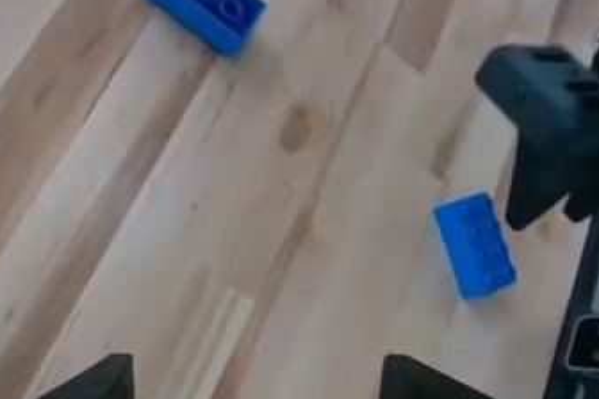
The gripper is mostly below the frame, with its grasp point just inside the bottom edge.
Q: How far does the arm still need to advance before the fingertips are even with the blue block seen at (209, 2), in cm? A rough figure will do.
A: Measured along the approach axis, the fingertips are short of the blue block seen at (209, 2) by 26 centimeters.
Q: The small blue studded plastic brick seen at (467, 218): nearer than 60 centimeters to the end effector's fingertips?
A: yes
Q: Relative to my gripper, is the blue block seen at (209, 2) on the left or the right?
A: To bring the tool in line with the blue block seen at (209, 2), nudge it left.
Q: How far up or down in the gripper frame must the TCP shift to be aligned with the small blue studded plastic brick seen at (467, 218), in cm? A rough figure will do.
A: The gripper's vertical error to the small blue studded plastic brick seen at (467, 218), expressed in its own frame, is 3 centimeters down.
